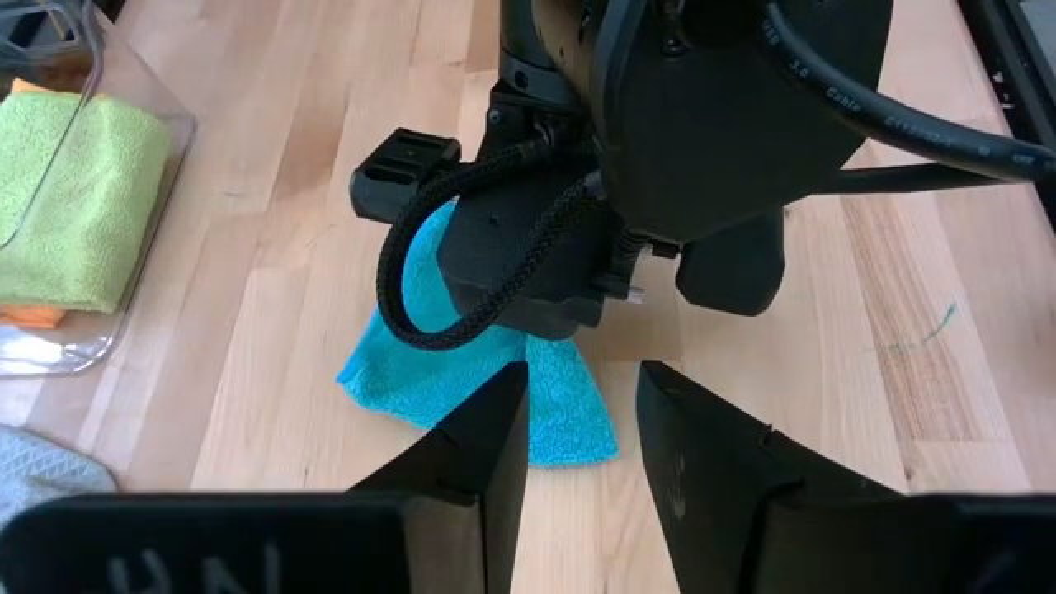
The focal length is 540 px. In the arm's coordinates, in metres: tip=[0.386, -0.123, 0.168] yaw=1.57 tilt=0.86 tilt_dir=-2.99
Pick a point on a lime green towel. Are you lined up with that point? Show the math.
Lime green towel: pixel (71, 231)
Spot straight below the gripper: (616, 509)
Error right in the picture ≈ -0.354 m
Error up in the picture ≈ 0.181 m
Picture right, in the arm's axes = (cos(yaw), sin(yaw)) = (cos(1.57), sin(1.57)) = (0.001, 1.000)
Picture up, in the arm's axes = (-sin(yaw), cos(yaw)) = (-1.000, 0.001)
Move = error right × picture right + error up × picture up = -0.354 × (0.001, 1.000) + 0.181 × (-1.000, 0.001) = (-0.181, -0.354) m
New position = tip + move = (0.386, -0.123) + (-0.181, -0.354) = (0.205, -0.477) m
Distance to move = √((-0.181)² + (-0.354)²) = 0.398 m
Lined up (within 0.02 m)? 0.398 ≥ 0.02, so no
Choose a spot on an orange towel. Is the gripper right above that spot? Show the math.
Orange towel: pixel (27, 315)
Spot straight below the gripper: (616, 509)
Error right in the picture ≈ -0.395 m
Error up in the picture ≈ 0.133 m
Picture right, in the arm's axes = (cos(yaw), sin(yaw)) = (cos(1.57), sin(1.57)) = (0.001, 1.000)
Picture up, in the arm's axes = (-sin(yaw), cos(yaw)) = (-1.000, 0.001)
Move = error right × picture right + error up × picture up = -0.395 × (0.001, 1.000) + 0.133 × (-1.000, 0.001) = (-0.133, -0.395) m
New position = tip + move = (0.386, -0.123) + (-0.133, -0.395) = (0.253, -0.518) m
Distance to move = √((-0.133)² + (-0.395)²) = 0.417 m
Lined up (within 0.02 m)? 0.417 ≥ 0.02, so no
